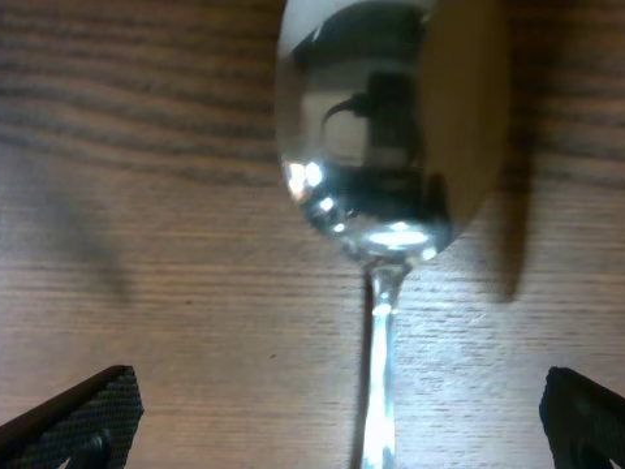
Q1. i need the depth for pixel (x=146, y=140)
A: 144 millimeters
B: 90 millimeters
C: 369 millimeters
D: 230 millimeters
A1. B

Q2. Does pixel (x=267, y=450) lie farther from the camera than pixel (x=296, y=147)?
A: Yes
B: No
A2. A

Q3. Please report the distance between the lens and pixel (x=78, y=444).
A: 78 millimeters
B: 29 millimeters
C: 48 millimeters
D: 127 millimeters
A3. A

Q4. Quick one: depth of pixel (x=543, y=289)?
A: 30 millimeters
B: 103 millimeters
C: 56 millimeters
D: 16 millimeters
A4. B

